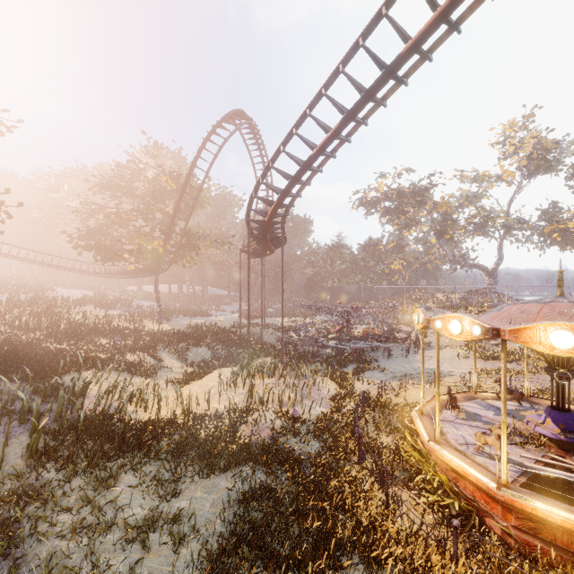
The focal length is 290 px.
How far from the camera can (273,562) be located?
16.9 feet

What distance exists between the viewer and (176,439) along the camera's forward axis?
10062mm

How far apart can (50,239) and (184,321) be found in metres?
60.6

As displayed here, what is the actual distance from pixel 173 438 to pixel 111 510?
402 cm

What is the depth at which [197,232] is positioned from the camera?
104ft

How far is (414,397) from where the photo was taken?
50.2 ft

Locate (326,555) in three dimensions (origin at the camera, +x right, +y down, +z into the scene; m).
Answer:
(0.81, 5.45, 5.83)

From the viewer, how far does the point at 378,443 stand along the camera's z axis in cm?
1152

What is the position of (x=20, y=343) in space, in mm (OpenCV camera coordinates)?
(-16502, 3522, 17750)

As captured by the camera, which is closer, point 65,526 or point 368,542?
point 65,526

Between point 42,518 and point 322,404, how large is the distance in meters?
11.1

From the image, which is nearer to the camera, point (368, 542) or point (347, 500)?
point (368, 542)

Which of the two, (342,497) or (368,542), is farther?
(342,497)

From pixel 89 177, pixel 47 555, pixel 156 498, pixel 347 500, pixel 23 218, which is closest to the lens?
pixel 47 555

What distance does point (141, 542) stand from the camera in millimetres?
5375

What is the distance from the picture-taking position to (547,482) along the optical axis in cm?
867

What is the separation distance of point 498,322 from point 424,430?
3.93 metres

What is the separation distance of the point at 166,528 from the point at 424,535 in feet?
19.4

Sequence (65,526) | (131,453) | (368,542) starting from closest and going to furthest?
(65,526)
(368,542)
(131,453)

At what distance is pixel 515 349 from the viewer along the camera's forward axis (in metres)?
26.2

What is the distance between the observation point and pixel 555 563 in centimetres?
601

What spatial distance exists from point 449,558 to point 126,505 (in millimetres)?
7098

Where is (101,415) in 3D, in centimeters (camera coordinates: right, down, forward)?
(-667, 464, 1034)
